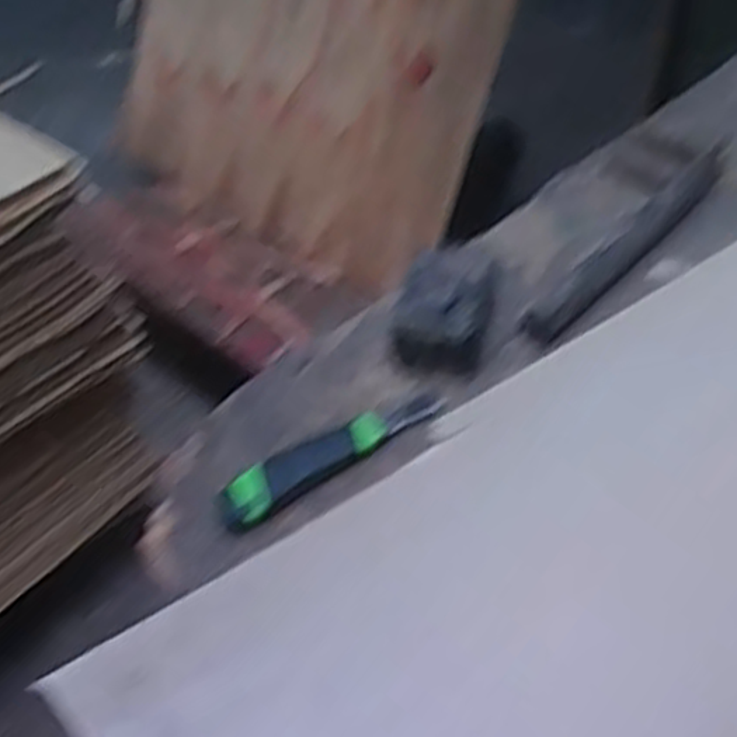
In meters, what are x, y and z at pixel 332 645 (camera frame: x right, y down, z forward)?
(-0.016, 0.132, 0.478)

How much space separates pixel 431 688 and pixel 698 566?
0.182 metres

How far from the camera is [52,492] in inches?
53.39

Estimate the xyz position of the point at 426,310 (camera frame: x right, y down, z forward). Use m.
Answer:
(0.051, -0.050, 0.826)

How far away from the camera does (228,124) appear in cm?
195.8

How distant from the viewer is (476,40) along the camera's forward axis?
1702 millimetres

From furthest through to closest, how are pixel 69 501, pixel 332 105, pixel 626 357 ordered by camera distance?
pixel 332 105 → pixel 69 501 → pixel 626 357

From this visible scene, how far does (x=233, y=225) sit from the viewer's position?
6.453 feet

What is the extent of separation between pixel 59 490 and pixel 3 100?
1294mm

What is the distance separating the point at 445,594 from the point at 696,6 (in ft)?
3.613

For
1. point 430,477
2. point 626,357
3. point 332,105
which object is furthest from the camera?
point 332,105

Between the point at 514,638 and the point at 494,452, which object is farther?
the point at 494,452

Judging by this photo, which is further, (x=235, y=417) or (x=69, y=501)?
(x=69, y=501)

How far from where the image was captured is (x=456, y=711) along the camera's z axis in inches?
18.48

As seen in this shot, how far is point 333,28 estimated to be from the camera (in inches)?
70.82

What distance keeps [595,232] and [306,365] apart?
317 millimetres

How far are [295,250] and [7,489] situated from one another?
32.80 inches

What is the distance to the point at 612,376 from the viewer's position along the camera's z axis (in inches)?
25.50

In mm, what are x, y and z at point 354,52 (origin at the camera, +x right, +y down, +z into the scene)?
(-23, -585, 1774)

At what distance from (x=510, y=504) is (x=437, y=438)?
0.061 metres

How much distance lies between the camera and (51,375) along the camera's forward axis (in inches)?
49.30

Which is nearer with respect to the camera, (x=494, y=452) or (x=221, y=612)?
(x=221, y=612)

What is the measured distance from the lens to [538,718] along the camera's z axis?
0.474 meters
